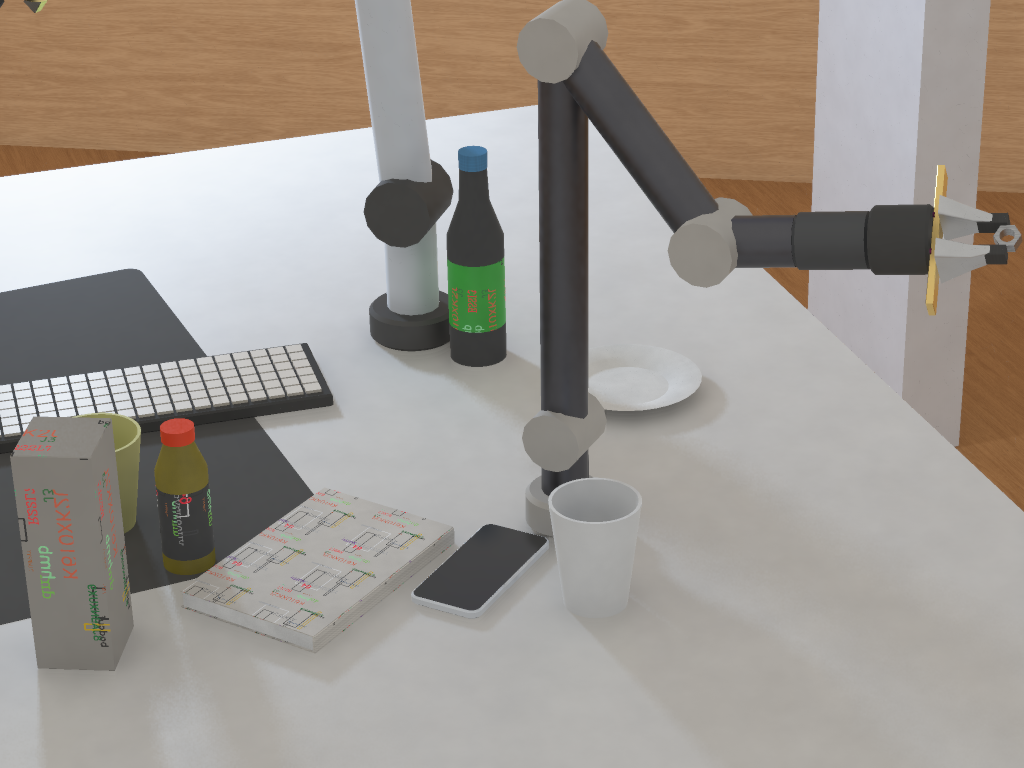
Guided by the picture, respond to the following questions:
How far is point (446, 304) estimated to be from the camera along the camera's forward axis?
101.54 inches

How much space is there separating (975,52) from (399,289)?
1626 mm

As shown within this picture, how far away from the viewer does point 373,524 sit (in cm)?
219.4

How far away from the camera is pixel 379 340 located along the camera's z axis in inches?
101.02

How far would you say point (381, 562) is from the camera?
213.4cm

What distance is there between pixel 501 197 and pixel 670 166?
97.4 centimetres

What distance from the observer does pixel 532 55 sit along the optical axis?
200.0 centimetres

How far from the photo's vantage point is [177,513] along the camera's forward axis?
212.5 cm

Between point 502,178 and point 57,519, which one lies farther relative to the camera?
point 502,178

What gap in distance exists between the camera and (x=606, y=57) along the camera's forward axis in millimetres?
2004

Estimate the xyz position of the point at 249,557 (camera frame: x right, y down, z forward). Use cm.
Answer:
(-23.5, 15.5, 214.6)

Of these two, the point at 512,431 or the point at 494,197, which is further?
the point at 494,197

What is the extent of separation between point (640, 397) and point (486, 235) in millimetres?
230

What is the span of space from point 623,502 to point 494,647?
0.562 feet

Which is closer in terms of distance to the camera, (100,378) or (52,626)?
(52,626)

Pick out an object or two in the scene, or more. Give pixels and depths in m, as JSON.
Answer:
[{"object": "box", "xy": [73, 542], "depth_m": 1.962}, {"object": "keyboard", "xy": [174, 391], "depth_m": 2.445}]

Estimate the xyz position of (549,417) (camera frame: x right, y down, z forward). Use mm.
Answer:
(34, 30, 2148)

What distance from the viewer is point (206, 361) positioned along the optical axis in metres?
2.506
